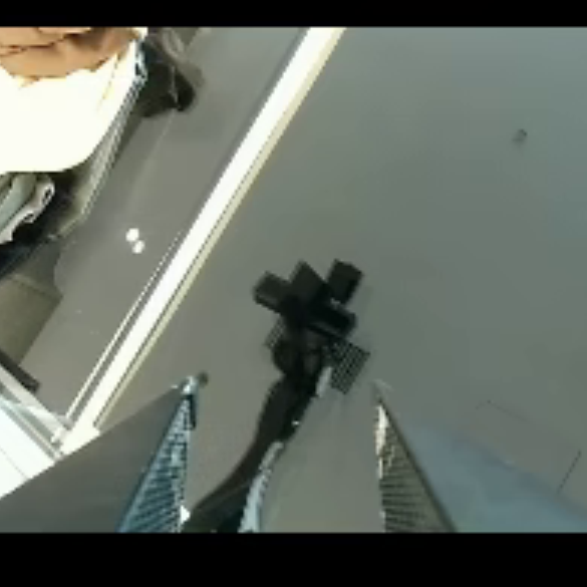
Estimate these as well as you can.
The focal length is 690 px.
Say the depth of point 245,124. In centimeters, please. 62.1 cm
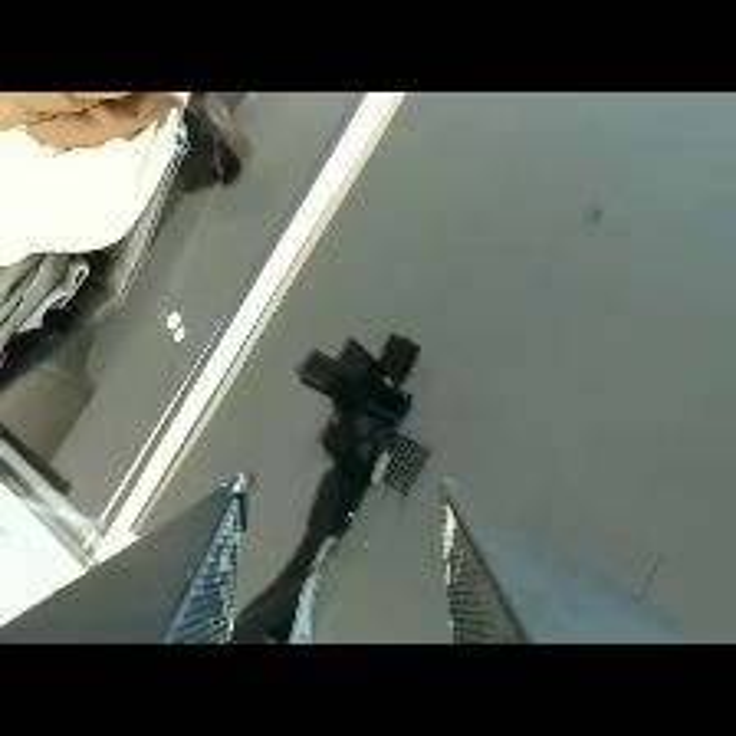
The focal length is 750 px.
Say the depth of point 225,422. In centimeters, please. 57.1 cm
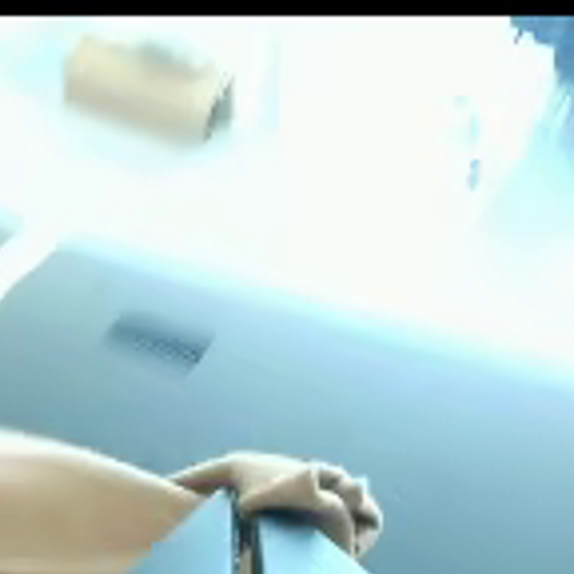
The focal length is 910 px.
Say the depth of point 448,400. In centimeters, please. 107.6 cm
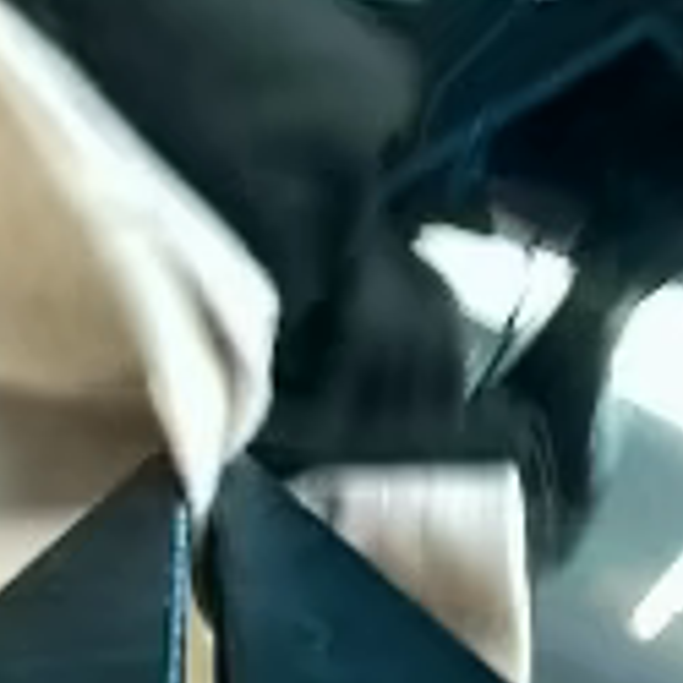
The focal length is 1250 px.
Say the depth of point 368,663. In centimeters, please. 10.8 cm
